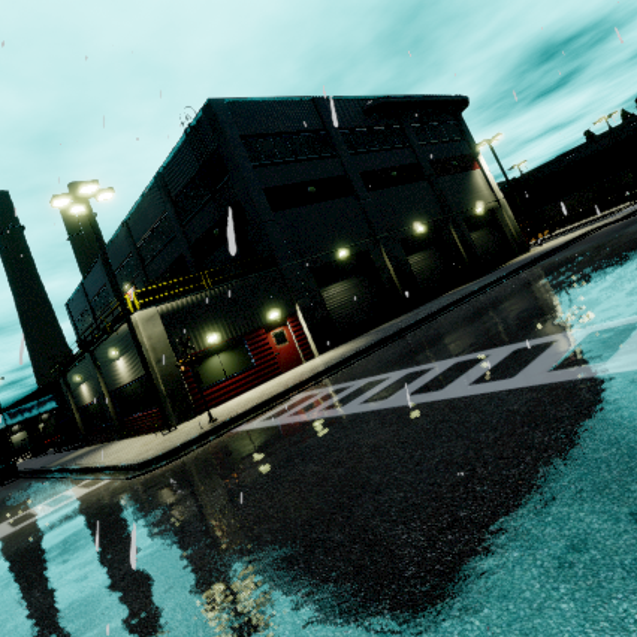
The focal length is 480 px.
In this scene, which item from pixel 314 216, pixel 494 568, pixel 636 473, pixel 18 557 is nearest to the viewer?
pixel 494 568

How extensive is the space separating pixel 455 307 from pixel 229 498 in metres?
17.0

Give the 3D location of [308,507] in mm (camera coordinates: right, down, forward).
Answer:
(-157, 2233, 6097)

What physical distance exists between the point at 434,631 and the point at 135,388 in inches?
842

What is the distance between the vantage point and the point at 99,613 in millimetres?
5509

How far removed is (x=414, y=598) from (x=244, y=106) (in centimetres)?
2682

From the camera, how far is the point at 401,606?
11.9ft

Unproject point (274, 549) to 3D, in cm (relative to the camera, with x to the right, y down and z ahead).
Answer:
(-50, 239, 534)

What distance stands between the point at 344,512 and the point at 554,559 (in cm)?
247

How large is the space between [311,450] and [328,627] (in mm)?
4859

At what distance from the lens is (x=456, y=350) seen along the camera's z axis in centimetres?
1223

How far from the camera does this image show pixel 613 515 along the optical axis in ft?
12.2

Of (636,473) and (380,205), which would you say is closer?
(636,473)

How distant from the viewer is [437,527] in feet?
14.7

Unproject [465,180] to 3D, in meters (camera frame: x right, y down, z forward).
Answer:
(11.55, -11.18, 38.19)

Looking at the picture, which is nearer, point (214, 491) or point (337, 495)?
point (337, 495)

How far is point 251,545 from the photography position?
5685mm

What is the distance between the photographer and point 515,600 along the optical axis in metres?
3.28

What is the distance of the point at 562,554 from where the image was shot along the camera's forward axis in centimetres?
352

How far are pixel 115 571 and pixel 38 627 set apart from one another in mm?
1012

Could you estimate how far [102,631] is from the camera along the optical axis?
199 inches

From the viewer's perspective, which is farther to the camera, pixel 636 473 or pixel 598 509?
pixel 636 473

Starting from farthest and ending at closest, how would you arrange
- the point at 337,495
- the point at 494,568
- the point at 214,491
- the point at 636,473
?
the point at 214,491 > the point at 337,495 > the point at 636,473 > the point at 494,568
